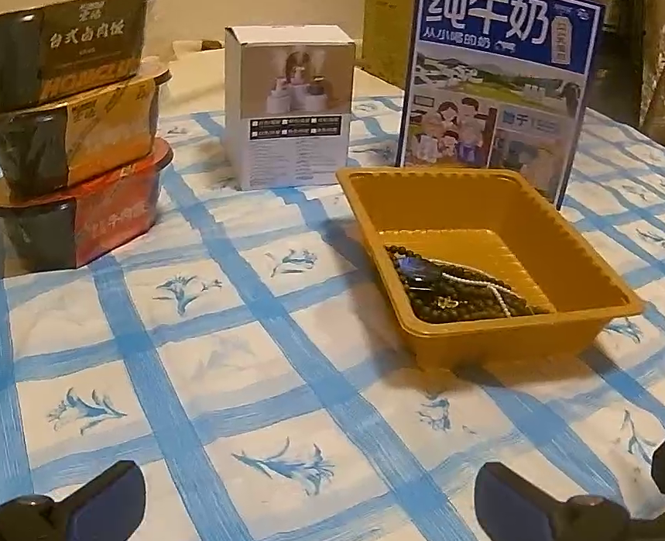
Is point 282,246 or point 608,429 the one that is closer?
point 608,429

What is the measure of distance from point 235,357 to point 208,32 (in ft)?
3.725

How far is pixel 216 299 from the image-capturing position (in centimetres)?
49.7

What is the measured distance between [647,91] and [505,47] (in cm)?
161.6

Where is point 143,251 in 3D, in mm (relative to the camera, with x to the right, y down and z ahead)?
(-180, -20, 533)

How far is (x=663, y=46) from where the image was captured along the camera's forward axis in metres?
1.738

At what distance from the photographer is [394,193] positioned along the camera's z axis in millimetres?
604

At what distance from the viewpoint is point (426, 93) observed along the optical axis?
688 millimetres

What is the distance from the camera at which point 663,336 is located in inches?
19.48

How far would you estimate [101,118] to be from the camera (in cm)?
47.8

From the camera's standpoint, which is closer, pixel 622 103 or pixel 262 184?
pixel 262 184

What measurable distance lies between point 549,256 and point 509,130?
0.214m

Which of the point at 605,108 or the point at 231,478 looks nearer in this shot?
the point at 231,478

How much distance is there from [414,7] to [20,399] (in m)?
0.587

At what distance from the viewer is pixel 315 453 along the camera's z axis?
36.1 cm

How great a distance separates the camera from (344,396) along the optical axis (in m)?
0.407

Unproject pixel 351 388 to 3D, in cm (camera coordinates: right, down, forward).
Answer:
(1.4, 8.6, 41.5)

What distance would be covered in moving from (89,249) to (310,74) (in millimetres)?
308

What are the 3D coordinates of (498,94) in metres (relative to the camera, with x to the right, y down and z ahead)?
(0.202, -0.218, 0.665)

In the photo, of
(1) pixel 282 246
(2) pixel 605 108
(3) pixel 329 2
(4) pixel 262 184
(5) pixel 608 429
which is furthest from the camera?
(2) pixel 605 108

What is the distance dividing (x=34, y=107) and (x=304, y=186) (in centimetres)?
34.5

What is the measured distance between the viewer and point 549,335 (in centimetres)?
42.7

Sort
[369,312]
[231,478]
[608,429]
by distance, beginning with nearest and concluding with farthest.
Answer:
[231,478] → [608,429] → [369,312]
